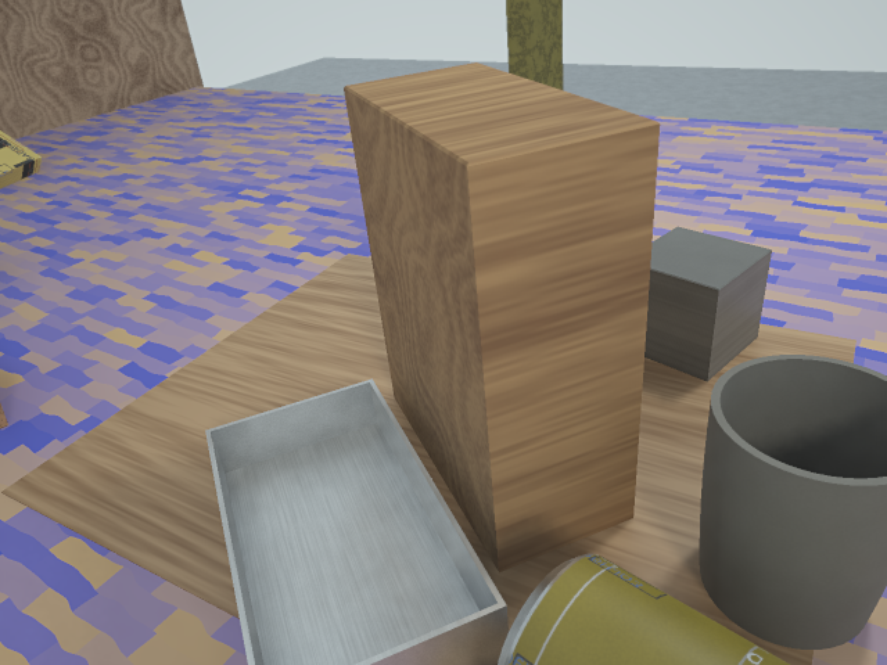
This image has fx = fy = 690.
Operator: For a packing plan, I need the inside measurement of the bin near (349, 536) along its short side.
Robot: About 0.072 meters
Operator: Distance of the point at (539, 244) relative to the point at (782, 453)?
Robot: About 0.125 meters
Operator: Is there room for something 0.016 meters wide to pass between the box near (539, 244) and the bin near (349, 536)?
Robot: No
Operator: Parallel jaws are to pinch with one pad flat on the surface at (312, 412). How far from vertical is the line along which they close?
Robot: About 90°
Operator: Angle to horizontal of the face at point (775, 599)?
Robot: About 86°
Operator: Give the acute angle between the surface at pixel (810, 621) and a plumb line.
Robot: About 4°
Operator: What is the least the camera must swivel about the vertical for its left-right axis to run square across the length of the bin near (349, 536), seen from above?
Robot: About 19°
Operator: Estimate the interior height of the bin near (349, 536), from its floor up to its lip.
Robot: About 0.024 meters
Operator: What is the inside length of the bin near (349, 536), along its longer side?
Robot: About 0.133 meters
